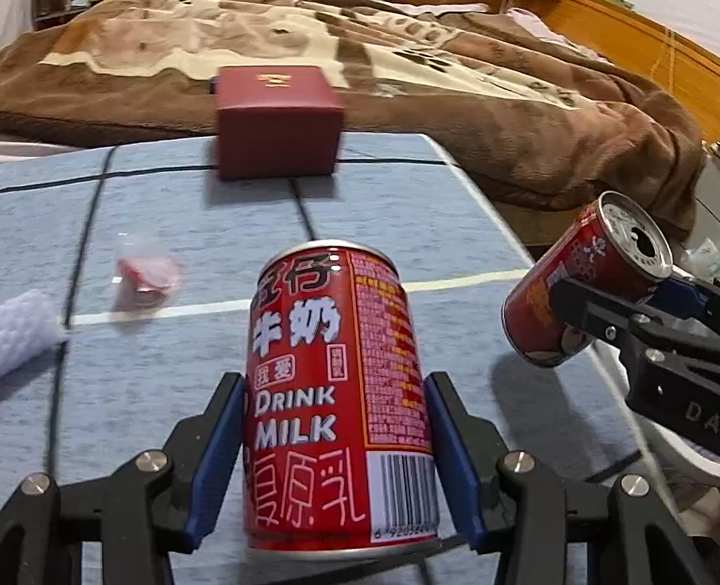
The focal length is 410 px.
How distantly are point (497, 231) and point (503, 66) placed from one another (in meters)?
0.895

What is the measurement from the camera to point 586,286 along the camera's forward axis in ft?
0.493

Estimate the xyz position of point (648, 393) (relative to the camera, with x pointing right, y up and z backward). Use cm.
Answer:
(8.7, -3.1, -9.9)

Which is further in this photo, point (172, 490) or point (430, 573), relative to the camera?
point (430, 573)

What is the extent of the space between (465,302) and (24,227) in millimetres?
328

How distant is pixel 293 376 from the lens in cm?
9.4

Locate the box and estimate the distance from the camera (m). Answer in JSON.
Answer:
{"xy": [278, 128], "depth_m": 0.288}

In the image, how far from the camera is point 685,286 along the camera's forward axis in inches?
6.09

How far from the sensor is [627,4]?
44.72 inches

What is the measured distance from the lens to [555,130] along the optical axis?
0.687m

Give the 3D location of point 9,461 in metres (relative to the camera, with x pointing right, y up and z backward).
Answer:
(-0.168, -0.085, -0.133)

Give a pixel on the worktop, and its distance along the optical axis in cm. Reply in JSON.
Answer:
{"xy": [178, 230], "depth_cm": 26.3}

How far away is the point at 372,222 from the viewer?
0.991ft

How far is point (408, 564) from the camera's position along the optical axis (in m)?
0.150

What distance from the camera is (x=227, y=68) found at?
313mm

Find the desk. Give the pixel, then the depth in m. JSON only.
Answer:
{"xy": [3, 230], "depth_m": 0.229}

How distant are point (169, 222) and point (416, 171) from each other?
0.219m

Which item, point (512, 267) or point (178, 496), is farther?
point (512, 267)

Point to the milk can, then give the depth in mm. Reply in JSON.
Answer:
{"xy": [338, 404], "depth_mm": 89}

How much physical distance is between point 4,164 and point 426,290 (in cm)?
41.5

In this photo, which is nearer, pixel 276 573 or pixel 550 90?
pixel 276 573
